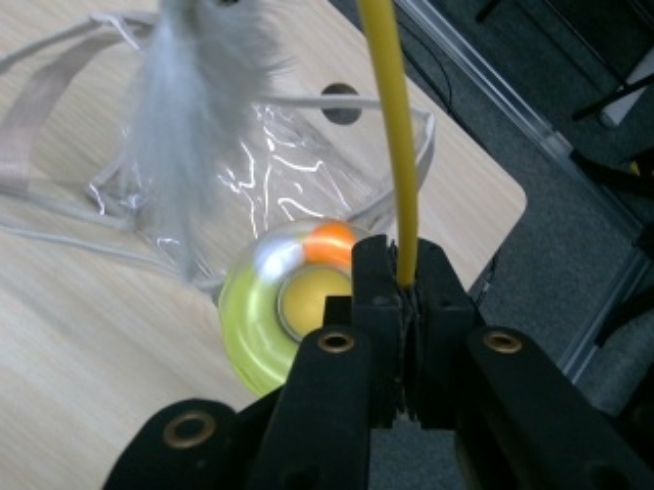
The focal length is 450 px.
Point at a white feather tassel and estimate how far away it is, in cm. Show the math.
Position in the image: (213, 62)
Edges: (136, 114), (238, 144)
Apparent span = √((238 − 136)² + (144 − 114)²) = 106 px
True span ≈ 10.1 cm
Distance from the camera = focal length × true span ÷ apparent span = 450 × 10.1 ÷ 106 = 42.9 cm
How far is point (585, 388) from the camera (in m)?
1.239
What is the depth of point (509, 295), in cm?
121.4
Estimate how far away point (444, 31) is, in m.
1.260
